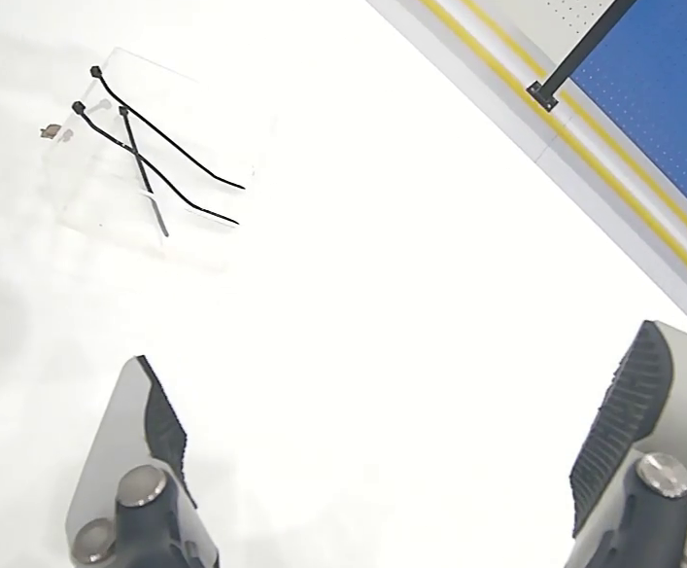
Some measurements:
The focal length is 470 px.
Next: the spot at (476, 525) or the spot at (121, 503), which is closer to the camera?
[A] the spot at (476, 525)
[B] the spot at (121, 503)
Answer:
B
What's the z-distance of the spot at (221, 508) from the camera?
[A] 45.9 centimetres
[B] 95.9 centimetres
[C] 21.9 centimetres
Answer:
C
Which is farther from the spot the photo was taken from, the spot at (68, 460) or the spot at (618, 227)?
[A] the spot at (618, 227)
[B] the spot at (68, 460)
Answer:
A
Tell me how far into the scene the spot at (183, 243) sits, measured from the camera.
[A] 49.1 centimetres
[B] 155.1 centimetres
[C] 27.6 centimetres
[D] 87.2 centimetres
Answer:
C
How far apart, point to point, are the spot at (618, 227) and the spot at (121, 503)?
[A] 126.1 centimetres
[B] 196.4 centimetres
Answer:
B
Measure the straight-line distance from the spot at (68, 460) to the spot at (476, 525).
[A] 20.7 centimetres
[B] 35.1 centimetres
Answer:
A
